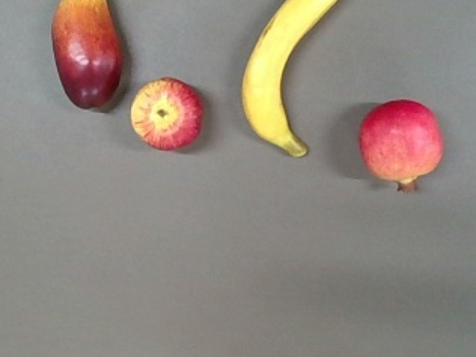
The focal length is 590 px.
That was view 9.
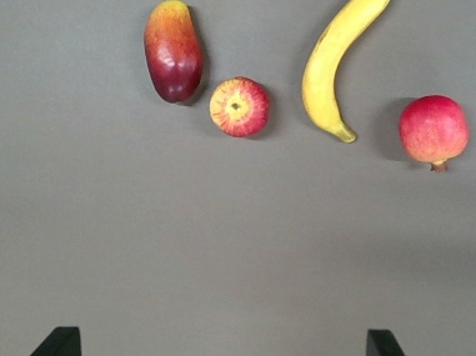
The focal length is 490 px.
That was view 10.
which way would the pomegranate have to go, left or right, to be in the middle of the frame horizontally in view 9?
left
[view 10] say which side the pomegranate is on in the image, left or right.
right
